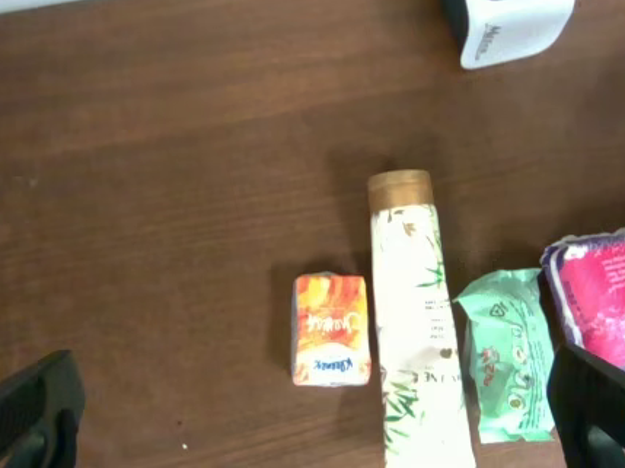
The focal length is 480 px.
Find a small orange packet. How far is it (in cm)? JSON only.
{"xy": [332, 360], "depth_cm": 33.2}
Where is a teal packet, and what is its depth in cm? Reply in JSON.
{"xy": [510, 350], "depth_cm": 31.2}
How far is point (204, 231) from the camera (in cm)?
38.0
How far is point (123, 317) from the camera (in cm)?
36.2
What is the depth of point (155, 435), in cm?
34.1
